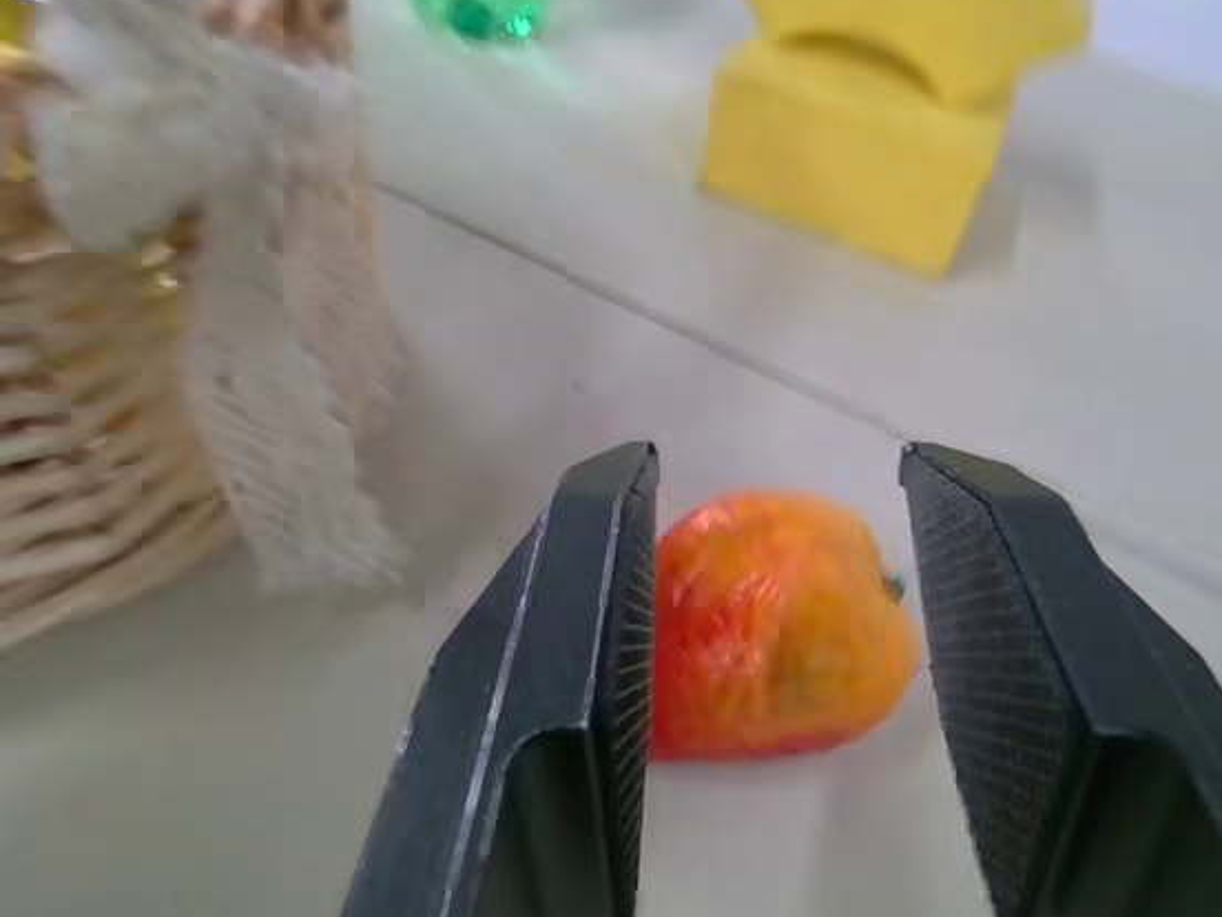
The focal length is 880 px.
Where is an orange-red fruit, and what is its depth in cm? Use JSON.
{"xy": [775, 619], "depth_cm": 14.7}
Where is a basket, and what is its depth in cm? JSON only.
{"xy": [100, 506], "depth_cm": 14.0}
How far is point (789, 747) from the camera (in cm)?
15.9
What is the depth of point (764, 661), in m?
0.147
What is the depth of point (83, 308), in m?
0.119
